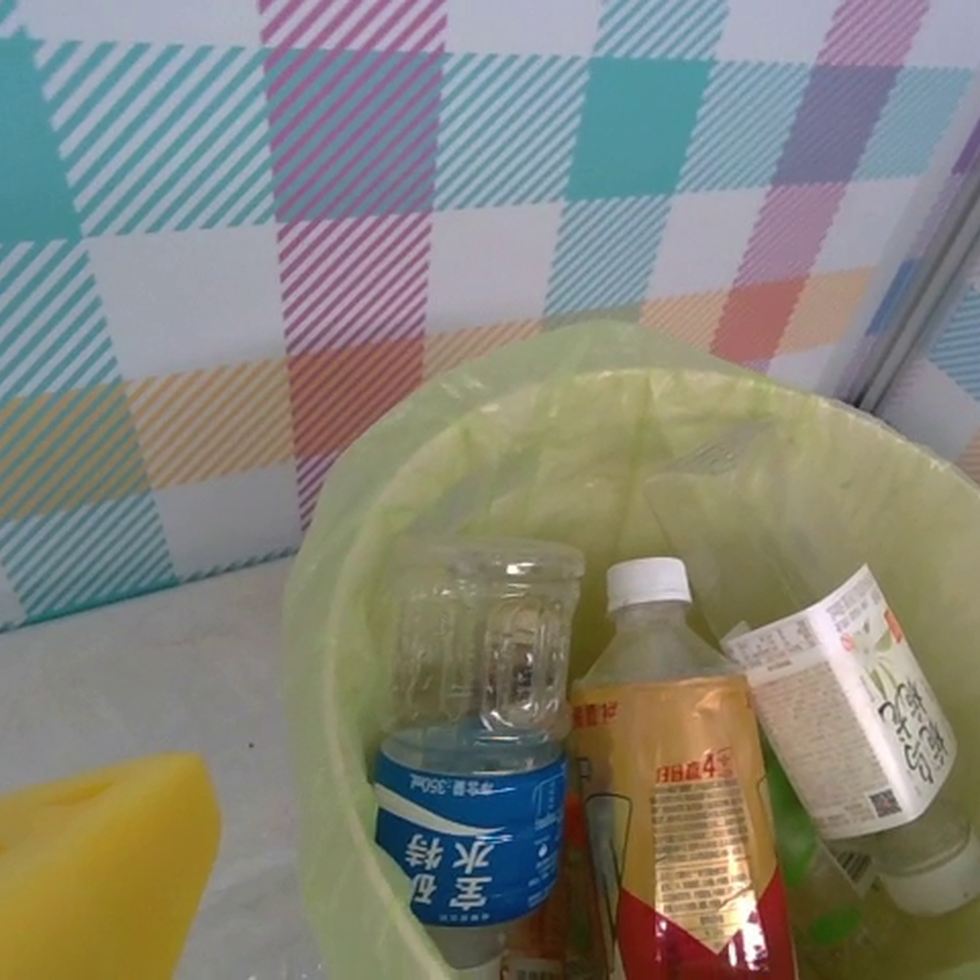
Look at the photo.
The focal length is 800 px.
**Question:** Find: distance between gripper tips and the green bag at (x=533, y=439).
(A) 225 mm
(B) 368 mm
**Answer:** A

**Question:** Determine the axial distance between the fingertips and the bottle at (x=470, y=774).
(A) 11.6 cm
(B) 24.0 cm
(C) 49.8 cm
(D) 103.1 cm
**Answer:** A

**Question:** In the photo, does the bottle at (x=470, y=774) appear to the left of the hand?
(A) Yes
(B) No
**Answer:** A

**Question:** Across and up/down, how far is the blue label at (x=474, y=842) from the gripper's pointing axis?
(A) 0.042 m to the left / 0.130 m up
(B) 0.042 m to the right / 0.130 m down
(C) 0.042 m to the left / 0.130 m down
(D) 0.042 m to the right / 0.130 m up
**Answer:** C

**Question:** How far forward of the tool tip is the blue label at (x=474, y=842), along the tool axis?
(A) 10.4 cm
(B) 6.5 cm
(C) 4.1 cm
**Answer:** A

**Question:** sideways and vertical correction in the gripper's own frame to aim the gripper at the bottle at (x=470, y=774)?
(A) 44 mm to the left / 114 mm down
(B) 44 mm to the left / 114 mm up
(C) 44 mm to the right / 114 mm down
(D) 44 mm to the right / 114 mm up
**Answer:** A

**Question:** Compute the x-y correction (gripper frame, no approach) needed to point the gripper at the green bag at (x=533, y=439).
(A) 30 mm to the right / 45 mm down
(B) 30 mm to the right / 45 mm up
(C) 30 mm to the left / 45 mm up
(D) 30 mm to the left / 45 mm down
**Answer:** D

